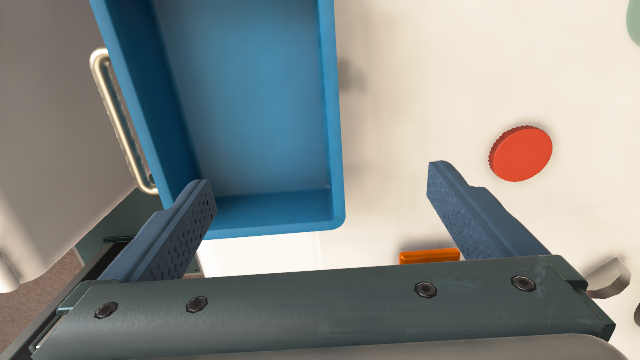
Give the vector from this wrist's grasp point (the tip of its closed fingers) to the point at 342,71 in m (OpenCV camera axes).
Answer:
(0.019, -0.094, 0.099)

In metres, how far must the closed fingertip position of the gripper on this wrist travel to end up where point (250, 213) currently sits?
0.13

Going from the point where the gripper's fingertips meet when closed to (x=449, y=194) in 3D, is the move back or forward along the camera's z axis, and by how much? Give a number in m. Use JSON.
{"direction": "back", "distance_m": 0.031}

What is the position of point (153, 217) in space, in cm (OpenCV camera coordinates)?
(-6.9, 1.5, 13.0)

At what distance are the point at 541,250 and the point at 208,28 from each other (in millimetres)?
249

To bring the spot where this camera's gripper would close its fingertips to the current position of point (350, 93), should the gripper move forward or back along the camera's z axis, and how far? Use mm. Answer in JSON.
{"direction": "forward", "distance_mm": 107}

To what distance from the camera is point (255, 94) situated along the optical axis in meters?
0.26

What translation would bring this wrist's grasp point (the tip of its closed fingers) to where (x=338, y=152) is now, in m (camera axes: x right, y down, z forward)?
(0.014, -0.023, 0.062)

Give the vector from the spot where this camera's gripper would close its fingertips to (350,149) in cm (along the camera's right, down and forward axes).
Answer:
(2.9, -3.2, 13.1)

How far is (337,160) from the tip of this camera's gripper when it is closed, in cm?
6.8

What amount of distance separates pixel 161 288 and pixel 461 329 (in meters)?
0.07

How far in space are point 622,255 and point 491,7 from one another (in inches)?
12.84

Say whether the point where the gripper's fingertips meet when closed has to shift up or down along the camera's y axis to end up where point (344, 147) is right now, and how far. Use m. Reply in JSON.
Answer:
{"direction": "up", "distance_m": 0.034}

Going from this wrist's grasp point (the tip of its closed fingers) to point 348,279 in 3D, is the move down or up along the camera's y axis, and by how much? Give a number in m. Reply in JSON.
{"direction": "down", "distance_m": 0.019}

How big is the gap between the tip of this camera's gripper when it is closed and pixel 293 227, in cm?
9.9

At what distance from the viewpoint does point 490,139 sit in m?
0.29

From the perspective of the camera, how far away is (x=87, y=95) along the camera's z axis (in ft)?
1.69

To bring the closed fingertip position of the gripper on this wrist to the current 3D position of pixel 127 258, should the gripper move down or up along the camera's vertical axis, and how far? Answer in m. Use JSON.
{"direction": "down", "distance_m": 0.023}

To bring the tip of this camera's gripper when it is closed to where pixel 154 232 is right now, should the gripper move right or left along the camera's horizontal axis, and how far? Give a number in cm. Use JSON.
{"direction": "left", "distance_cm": 6.3}

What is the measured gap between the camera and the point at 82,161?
1.612 feet
